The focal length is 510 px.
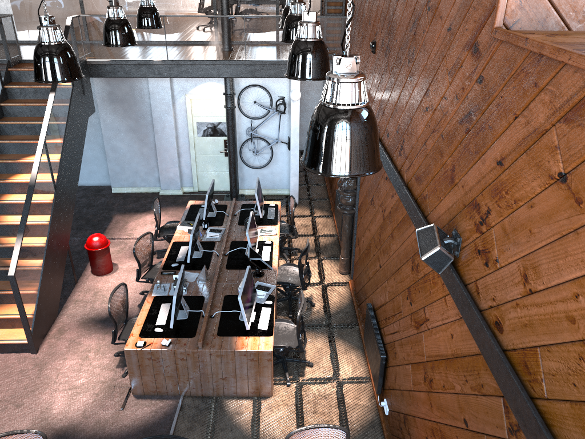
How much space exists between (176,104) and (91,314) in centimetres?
503

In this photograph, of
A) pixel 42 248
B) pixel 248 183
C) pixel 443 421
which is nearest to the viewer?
pixel 443 421

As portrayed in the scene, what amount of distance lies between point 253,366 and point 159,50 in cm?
580

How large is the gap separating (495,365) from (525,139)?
1255 mm

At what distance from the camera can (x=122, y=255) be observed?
9.20 metres

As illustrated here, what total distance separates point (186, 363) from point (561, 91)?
5052 mm

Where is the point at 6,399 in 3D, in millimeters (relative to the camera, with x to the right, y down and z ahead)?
(-3490, 2200, 6184)

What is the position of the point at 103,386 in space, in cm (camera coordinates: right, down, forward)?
(-239, 210, 640)

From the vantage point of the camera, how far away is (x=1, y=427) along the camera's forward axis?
19.1ft

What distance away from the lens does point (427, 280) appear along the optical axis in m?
4.28

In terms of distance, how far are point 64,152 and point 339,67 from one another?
6618 mm

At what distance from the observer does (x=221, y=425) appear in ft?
19.3

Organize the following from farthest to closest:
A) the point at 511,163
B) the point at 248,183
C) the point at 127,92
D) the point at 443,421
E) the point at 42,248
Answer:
1. the point at 248,183
2. the point at 127,92
3. the point at 42,248
4. the point at 443,421
5. the point at 511,163

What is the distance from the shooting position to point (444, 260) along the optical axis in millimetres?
3498

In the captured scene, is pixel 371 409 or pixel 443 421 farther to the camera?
pixel 371 409

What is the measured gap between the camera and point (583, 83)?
2.09m

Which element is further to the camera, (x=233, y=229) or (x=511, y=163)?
(x=233, y=229)

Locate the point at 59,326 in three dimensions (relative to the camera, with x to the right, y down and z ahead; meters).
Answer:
(-3.42, 1.56, 7.42)

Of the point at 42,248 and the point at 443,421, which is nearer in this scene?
the point at 443,421

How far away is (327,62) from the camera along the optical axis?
15.1ft

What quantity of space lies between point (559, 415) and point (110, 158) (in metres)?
10.7

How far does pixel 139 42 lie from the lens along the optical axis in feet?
28.9

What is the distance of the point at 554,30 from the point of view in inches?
114
